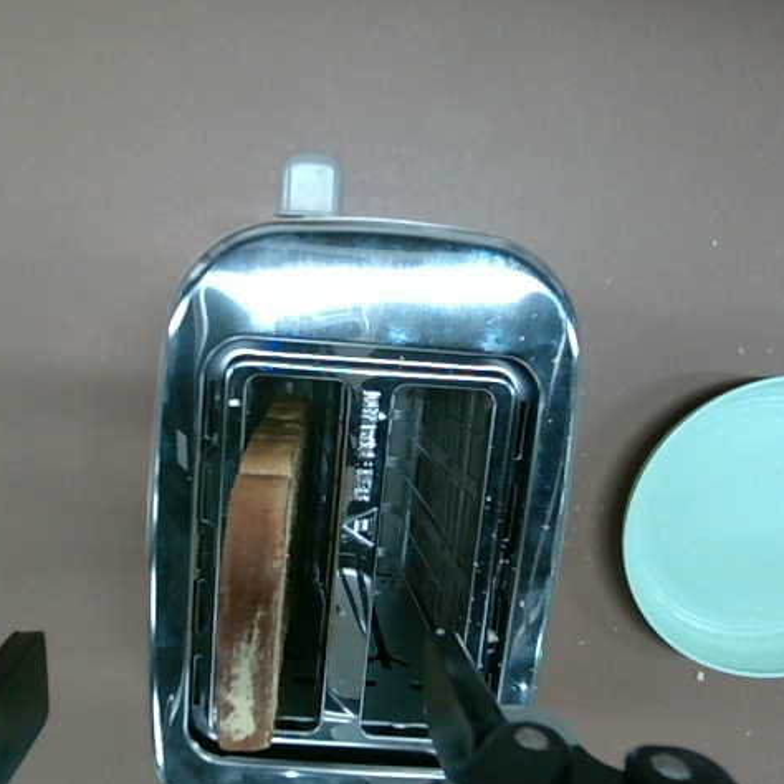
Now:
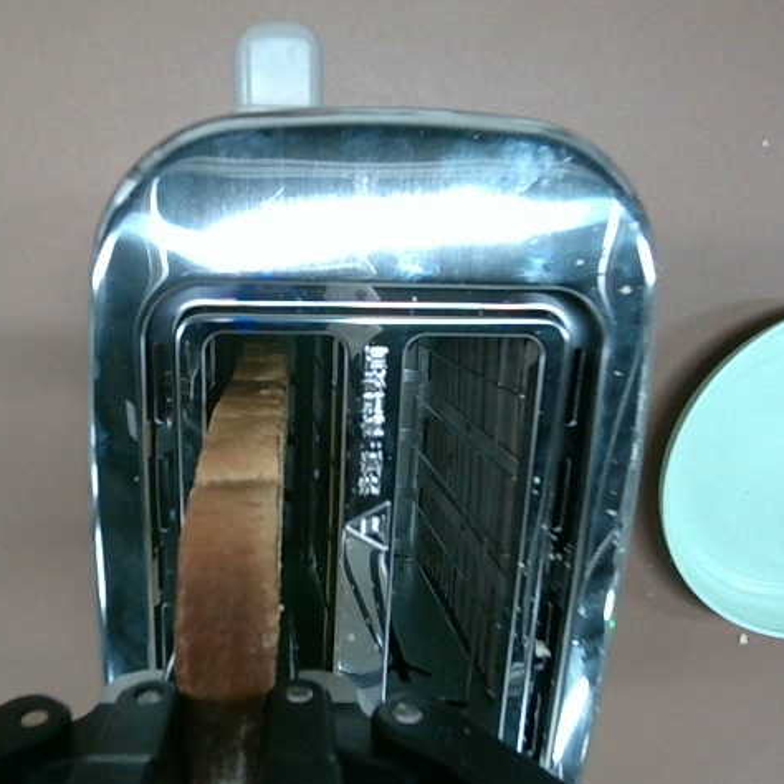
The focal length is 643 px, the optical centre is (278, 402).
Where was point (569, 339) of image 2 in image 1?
[516, 394]
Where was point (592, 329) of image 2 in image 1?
[533, 388]
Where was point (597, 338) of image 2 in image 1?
[536, 394]
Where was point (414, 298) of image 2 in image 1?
[401, 357]
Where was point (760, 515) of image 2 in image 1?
[713, 562]
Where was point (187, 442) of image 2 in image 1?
[228, 457]
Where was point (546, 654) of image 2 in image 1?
[496, 640]
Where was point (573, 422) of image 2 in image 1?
[519, 457]
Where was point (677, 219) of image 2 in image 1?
[640, 300]
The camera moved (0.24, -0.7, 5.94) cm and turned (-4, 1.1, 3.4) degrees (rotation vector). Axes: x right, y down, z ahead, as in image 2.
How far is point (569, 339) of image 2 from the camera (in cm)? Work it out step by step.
In image 1: (516, 394)
Lens distortion: small
Corrected for the turn = (516, 394) rotated by (4, -1.1, -3.4) degrees = (501, 336)
Parallax in x = 501 - 569 = -68 px
Pixels from centre = 501 - 278 = 223 px
Depth = (focal length * move right - pixels from centre * move ahead) / parallax = (643 * 0.24 - 223 * 5.94) / (-68) = (154.32 - 1324.62) / (-68) = -1170.3 / (-68) = 17.2 cm
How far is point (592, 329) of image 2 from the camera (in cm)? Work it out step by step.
In image 1: (533, 388)
Lens distortion: small
Corrected for the turn = (533, 388) rotated by (4, -1.1, -3.4) degrees = (517, 329)
Parallax in x = 517 - 592 = -75 px
Pixels from centre = 517 - 278 = 239 px
Depth = (focal length * move right - pixels from centre * move ahead) / parallax = (643 * 0.24 - 239 * 5.94) / (-75) = (154.32 - 1419.66) / (-75) = -1265.34 / (-75) = 16.9 cm
